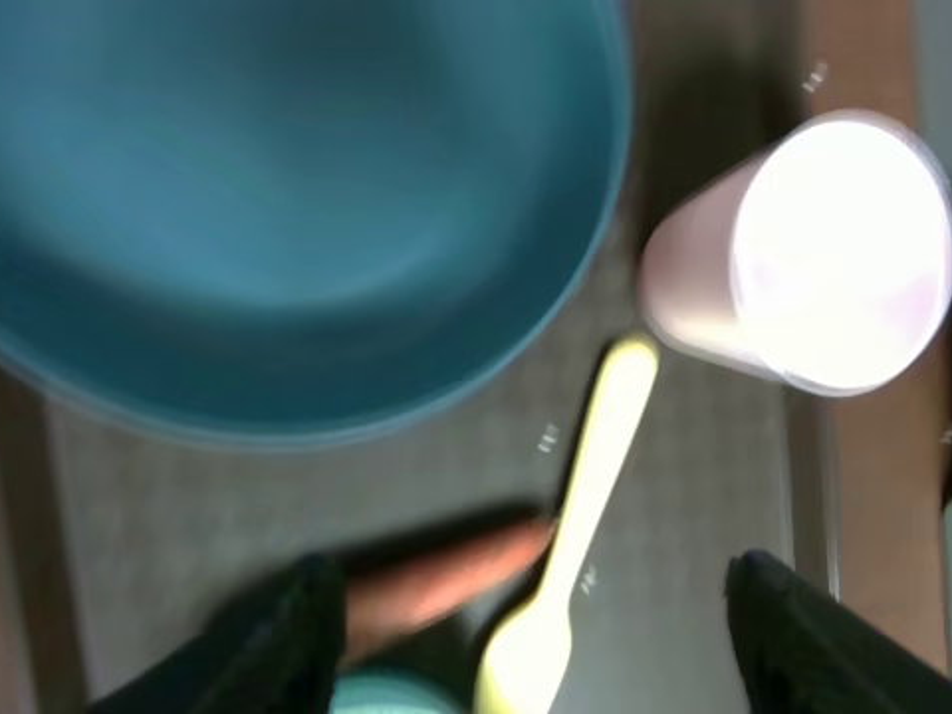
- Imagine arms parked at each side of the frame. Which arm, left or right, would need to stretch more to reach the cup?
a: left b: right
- a
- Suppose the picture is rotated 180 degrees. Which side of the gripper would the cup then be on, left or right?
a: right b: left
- b
